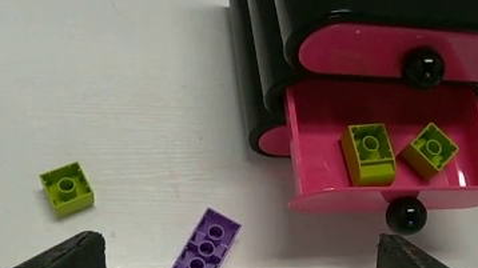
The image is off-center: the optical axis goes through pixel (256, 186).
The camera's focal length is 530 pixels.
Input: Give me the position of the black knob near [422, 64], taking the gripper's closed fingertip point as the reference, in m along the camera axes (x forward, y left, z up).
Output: (0.215, -0.121, 0.102)
